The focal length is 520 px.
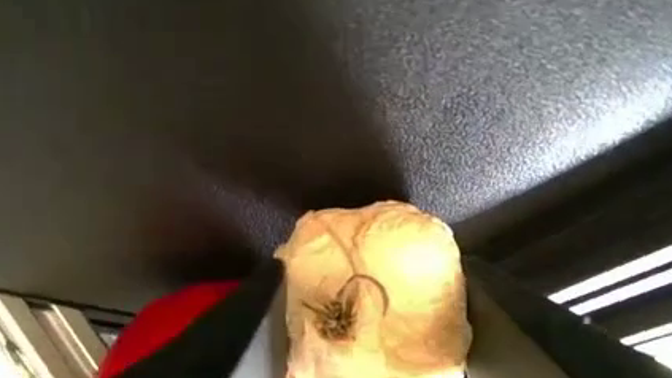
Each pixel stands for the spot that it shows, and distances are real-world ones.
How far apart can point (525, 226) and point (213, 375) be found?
0.10 m

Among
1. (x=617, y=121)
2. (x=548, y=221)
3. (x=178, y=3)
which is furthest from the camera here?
(x=548, y=221)

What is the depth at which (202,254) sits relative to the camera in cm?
14.4

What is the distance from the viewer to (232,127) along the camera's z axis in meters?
0.10

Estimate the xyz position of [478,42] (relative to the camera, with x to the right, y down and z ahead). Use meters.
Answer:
(0.023, -0.024, 0.085)

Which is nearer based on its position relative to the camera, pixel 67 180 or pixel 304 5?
pixel 304 5

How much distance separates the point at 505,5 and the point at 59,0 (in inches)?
2.66

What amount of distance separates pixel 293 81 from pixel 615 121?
0.06 m

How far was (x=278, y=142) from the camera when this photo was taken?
0.10m

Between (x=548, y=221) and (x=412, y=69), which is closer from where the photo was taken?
(x=412, y=69)

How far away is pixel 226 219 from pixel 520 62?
3.04 inches

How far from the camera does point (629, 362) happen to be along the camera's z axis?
62 millimetres

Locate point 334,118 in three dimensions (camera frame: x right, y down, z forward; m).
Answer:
(0.000, -0.014, 0.100)

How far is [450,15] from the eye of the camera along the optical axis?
81 millimetres

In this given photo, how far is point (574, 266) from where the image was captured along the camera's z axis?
128 mm

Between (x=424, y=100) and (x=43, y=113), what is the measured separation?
0.234ft

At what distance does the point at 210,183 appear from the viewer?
11.6 centimetres

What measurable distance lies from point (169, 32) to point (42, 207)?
0.07 m

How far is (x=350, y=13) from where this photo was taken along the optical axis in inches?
3.18

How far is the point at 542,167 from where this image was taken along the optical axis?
0.12 metres

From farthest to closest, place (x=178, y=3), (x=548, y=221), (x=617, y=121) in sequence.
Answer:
1. (x=548, y=221)
2. (x=617, y=121)
3. (x=178, y=3)

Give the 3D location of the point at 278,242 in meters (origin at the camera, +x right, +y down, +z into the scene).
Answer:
(-0.015, 0.014, 0.139)
